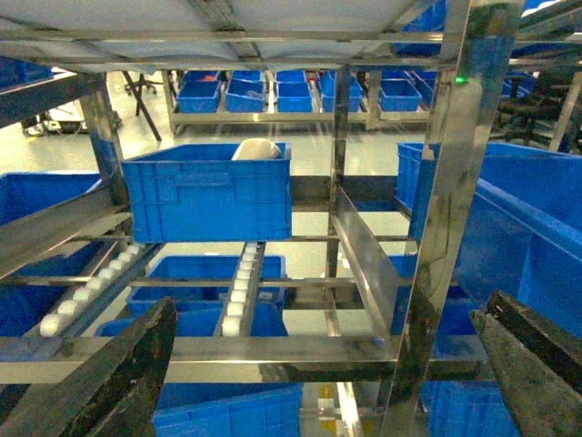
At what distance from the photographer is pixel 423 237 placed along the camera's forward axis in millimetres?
340

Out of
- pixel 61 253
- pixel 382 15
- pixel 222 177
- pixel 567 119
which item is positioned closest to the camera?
pixel 382 15

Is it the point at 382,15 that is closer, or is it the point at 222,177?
the point at 382,15

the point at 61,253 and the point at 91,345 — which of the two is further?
the point at 61,253

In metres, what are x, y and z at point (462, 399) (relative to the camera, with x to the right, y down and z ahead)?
(0.292, 0.310, 0.666)

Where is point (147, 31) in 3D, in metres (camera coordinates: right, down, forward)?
(-0.191, -0.246, 0.459)

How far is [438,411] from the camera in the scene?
2.344 ft

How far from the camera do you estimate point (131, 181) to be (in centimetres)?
68.6

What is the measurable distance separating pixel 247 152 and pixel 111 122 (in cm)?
36.9

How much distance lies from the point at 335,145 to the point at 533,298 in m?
0.727

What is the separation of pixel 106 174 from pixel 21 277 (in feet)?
1.331

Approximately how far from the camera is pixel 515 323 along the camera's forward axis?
8.8 cm

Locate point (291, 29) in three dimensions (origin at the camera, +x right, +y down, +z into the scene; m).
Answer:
(-0.012, -0.257, 0.477)

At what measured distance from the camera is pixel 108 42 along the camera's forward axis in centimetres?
52.6

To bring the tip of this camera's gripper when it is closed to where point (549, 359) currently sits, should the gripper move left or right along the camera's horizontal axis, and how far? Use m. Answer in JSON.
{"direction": "right", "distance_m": 0.044}

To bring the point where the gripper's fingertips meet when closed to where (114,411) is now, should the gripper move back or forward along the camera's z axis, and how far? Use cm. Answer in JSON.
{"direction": "back", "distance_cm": 2.9}

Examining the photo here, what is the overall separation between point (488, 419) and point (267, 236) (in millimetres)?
537

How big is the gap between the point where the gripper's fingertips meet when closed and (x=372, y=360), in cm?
35.5

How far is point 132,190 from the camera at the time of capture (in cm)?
69.3

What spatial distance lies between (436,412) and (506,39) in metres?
0.696

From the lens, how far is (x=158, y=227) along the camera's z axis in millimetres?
713

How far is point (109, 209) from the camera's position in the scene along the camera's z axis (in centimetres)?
103.8

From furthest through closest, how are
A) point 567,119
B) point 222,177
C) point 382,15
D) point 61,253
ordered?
point 567,119 > point 61,253 > point 222,177 > point 382,15

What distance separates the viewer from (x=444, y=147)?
0.295m

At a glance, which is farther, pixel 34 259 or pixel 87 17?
pixel 34 259

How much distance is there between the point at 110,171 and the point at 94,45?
549 mm

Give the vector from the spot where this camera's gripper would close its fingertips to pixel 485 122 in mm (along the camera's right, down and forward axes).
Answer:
(134, -105, 186)
